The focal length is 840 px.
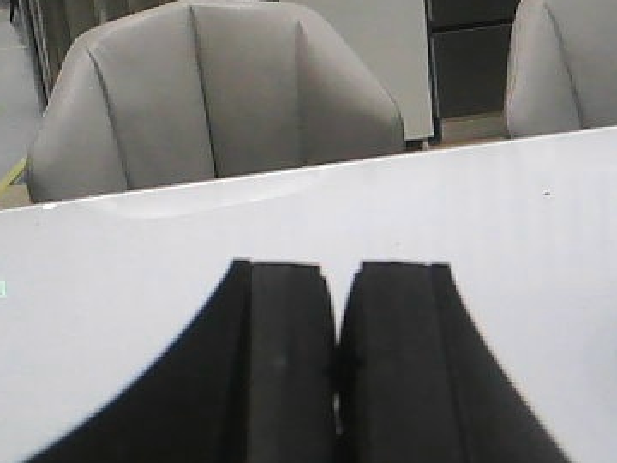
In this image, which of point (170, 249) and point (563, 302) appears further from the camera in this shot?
point (170, 249)

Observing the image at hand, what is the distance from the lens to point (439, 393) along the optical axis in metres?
0.09

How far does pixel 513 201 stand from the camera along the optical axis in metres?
0.75

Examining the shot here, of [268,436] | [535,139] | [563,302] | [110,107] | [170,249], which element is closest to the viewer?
[268,436]

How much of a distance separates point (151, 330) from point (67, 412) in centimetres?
9.9

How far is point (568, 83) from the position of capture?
3.514ft

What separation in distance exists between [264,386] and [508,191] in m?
0.72

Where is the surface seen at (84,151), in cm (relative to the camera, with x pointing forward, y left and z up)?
(105.7, 27.9, 10.0)

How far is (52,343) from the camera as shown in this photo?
1.992 ft

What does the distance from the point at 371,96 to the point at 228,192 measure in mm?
312

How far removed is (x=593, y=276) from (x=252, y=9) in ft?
2.36

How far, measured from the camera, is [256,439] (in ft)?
0.28

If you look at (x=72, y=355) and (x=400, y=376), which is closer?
(x=400, y=376)

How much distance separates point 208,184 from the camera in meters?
0.90

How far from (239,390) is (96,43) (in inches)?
43.15

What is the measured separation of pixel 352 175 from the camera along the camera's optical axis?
0.88 metres

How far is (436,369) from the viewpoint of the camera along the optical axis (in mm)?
94

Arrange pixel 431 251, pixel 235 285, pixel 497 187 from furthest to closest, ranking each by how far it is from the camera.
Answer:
pixel 497 187, pixel 431 251, pixel 235 285

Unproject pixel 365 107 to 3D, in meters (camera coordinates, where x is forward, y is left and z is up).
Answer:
(1.094, -0.076, 0.163)

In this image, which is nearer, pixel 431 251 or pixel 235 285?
pixel 235 285

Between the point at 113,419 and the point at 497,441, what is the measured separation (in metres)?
0.04

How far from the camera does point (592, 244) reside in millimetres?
654

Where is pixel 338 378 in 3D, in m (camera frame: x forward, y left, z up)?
(0.098, -0.003, -0.016)
